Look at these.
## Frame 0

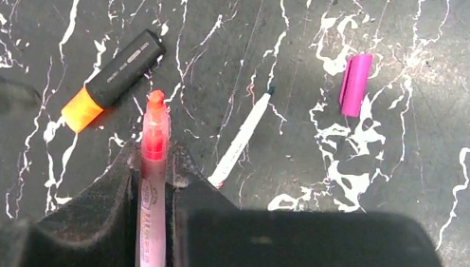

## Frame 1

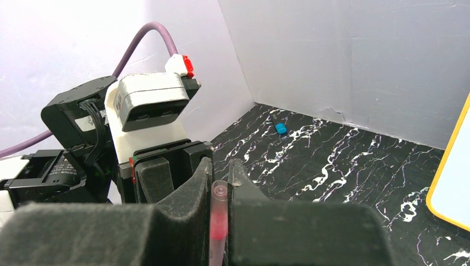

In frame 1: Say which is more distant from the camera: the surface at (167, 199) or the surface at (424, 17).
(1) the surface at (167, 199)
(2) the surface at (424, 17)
(2)
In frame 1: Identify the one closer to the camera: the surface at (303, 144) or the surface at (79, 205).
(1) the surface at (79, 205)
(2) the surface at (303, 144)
(1)
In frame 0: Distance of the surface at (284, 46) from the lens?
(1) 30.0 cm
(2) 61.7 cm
(1)
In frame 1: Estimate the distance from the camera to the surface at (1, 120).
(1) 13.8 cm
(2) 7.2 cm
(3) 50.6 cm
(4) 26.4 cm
(3)
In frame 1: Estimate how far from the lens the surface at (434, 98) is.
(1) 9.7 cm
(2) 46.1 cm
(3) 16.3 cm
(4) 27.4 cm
(2)
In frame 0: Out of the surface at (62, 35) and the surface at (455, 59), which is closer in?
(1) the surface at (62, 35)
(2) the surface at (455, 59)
(2)
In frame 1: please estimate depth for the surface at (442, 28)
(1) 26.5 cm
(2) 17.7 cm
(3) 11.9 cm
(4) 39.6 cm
(4)
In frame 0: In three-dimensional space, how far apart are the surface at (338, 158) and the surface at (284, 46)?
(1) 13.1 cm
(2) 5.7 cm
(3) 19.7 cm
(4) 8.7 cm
(4)
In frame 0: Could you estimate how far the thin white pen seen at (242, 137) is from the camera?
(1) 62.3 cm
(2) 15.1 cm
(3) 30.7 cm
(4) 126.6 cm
(3)
